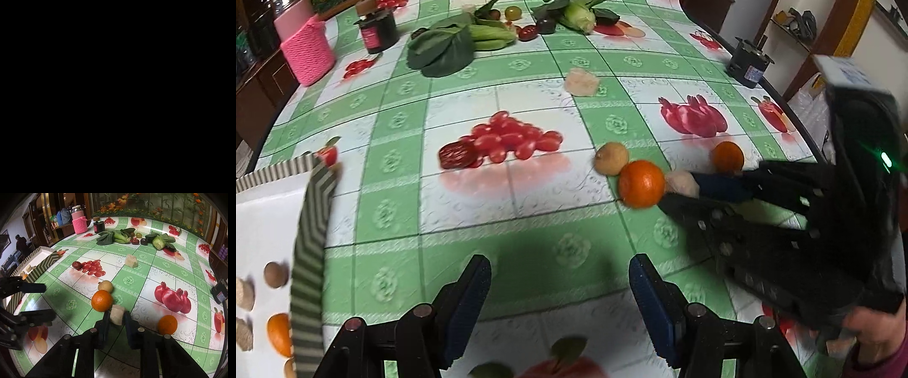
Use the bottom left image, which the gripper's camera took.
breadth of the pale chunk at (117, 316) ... 1.7 cm.
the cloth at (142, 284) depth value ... 16.3 cm.
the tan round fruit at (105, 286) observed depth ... 13.6 cm.
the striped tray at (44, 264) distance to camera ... 19.6 cm.
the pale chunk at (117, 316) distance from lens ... 10.7 cm.
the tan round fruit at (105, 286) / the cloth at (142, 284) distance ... 7.2 cm.
